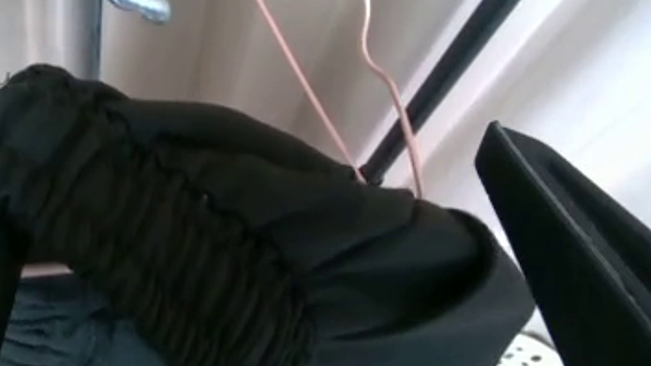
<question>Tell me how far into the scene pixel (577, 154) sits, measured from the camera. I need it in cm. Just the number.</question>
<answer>74.0</answer>
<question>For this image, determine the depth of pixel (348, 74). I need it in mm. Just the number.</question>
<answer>695</answer>
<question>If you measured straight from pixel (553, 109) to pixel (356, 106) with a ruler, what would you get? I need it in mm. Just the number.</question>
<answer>213</answer>
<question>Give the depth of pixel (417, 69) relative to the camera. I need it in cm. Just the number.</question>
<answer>65.0</answer>
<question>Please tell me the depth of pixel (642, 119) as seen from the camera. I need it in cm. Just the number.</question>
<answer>67.2</answer>
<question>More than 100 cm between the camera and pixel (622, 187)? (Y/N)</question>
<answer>N</answer>
